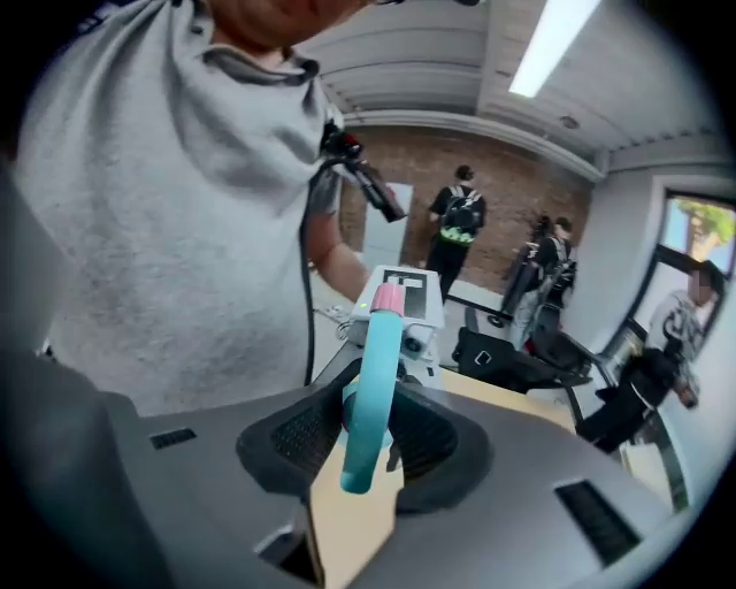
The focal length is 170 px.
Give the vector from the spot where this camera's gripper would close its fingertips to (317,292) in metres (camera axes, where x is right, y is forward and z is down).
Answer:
(-0.725, 2.417, -0.142)

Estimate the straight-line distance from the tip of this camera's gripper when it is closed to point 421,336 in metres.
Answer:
0.085

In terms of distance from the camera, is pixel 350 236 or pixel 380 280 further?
pixel 350 236

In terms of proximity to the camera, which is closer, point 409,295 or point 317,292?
point 409,295

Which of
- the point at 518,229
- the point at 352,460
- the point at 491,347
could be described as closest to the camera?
the point at 352,460

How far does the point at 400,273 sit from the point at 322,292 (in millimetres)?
2439

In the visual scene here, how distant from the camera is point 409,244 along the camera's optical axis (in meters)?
2.693

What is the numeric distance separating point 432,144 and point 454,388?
2912 millimetres

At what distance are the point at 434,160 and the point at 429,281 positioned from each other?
9.190 ft

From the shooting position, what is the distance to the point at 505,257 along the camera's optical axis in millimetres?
2147

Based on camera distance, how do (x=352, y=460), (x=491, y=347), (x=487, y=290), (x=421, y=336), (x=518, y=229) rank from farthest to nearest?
(x=487, y=290)
(x=518, y=229)
(x=491, y=347)
(x=421, y=336)
(x=352, y=460)

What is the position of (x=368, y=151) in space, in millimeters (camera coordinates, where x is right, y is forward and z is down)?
(21, 2249, -2321)

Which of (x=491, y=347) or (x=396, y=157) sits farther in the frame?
(x=396, y=157)

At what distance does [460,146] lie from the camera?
175.9 centimetres

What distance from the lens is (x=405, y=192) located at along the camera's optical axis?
1.855 m

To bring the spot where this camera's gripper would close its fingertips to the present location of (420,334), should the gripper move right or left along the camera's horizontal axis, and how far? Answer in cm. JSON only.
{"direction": "right", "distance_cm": 6.0}

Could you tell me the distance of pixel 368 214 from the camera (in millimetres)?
2132

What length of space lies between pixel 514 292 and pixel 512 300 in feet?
0.448

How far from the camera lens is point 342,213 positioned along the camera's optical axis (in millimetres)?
2913

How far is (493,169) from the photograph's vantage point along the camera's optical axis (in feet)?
5.635

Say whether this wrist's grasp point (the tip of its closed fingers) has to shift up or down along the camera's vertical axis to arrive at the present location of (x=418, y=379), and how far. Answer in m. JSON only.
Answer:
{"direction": "down", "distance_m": 0.033}

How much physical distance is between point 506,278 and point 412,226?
170.1cm

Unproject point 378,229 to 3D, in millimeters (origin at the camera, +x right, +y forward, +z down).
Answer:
(153, 2176, -906)

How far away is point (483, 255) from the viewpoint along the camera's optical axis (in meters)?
2.287

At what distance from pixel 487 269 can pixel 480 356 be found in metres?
1.871

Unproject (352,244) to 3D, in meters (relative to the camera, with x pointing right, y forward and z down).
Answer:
(-0.273, 3.122, -1.005)

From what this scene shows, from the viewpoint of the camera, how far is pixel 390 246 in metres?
2.219
